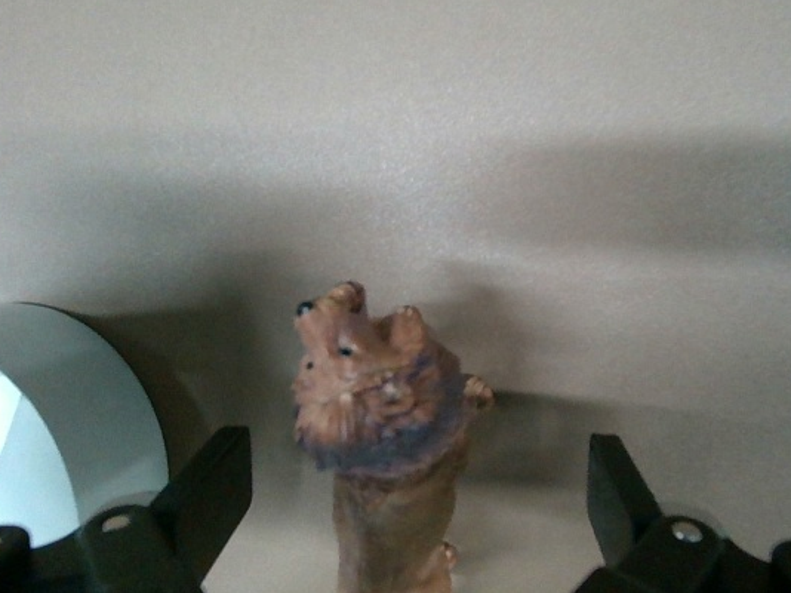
(1) Fingertips to the orange-brown lion statue at x=381, y=429, what's the distance (centimeters)?
Solution: 6.5 cm
